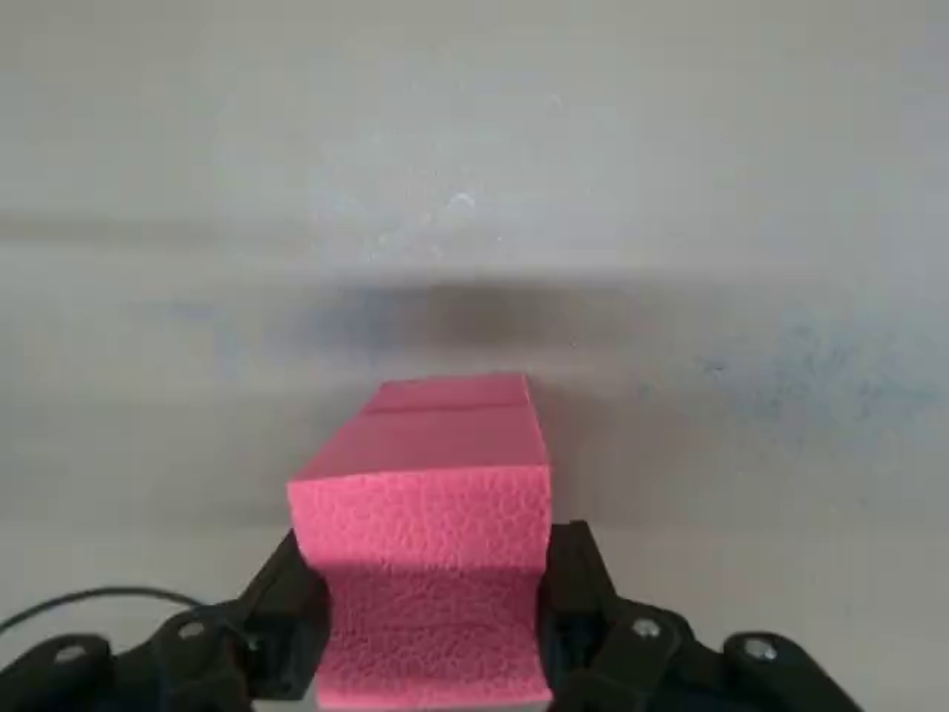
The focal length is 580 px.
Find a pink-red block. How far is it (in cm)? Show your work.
Pixel: (420, 511)
Opposite edges: (301, 550), (547, 537)
Apparent size = sqrt((547 - 301)^2 + (550 - 537)^2) = 246 px
Actual size ≈ 5.1 cm
Depth = focal length * actual size / apparent size = 580 * 5.1 / 246 = 12.0 cm
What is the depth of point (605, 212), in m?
0.236
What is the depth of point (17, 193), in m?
0.236
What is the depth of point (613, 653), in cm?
9.0
